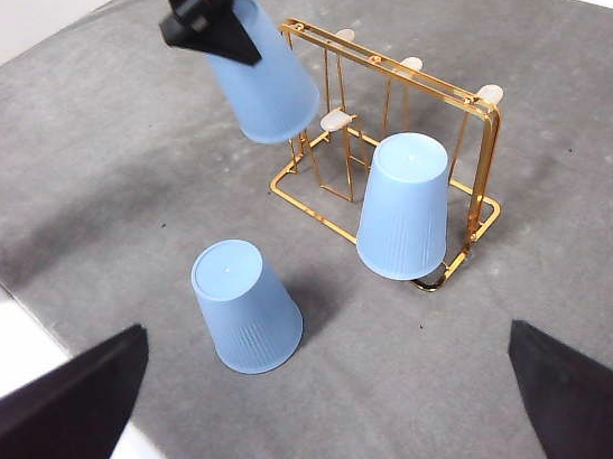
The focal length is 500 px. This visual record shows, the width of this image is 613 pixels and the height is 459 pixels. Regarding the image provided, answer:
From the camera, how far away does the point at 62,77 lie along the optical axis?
2.542 feet

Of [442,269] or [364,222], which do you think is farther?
[442,269]

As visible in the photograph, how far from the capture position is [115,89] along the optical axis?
0.739m

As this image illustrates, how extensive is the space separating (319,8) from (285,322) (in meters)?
0.563

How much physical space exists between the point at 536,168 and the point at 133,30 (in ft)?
2.147

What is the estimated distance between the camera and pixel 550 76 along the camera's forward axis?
62.0 cm

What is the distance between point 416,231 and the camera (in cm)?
38.7

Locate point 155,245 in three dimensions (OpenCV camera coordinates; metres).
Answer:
(-0.163, 0.017, 0.555)

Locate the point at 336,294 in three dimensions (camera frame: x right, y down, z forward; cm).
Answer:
(2.9, 6.3, 48.5)

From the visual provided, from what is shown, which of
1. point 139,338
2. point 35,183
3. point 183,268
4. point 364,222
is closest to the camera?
point 139,338

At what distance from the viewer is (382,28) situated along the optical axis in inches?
28.94

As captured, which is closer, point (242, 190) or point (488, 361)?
point (488, 361)

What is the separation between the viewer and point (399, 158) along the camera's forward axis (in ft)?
1.233

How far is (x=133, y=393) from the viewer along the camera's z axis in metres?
0.119

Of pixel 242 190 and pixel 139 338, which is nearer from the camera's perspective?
pixel 139 338

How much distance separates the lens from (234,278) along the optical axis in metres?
0.384

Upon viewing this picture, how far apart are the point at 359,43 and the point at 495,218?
35.7 centimetres

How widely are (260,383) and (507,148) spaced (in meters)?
0.369

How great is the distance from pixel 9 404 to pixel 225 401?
372 millimetres

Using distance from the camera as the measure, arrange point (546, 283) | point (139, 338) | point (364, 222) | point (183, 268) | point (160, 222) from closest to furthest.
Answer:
point (139, 338), point (364, 222), point (546, 283), point (183, 268), point (160, 222)

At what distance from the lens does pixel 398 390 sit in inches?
16.63

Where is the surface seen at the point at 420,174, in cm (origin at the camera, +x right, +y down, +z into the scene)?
(8.3, -4.0, 36.3)

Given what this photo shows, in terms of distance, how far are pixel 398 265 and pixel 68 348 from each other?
322mm
